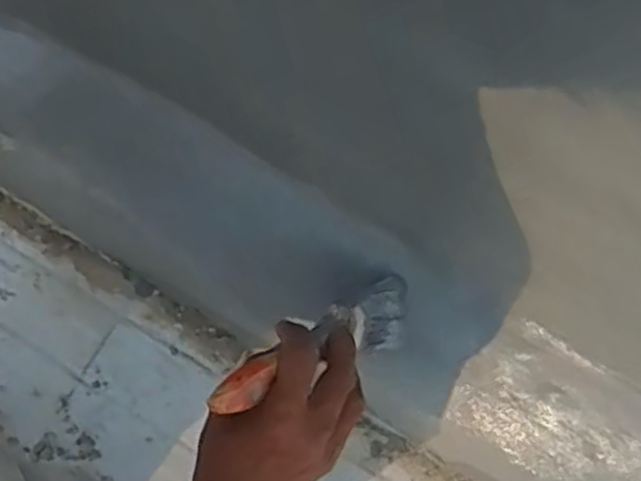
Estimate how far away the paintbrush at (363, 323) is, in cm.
46.6
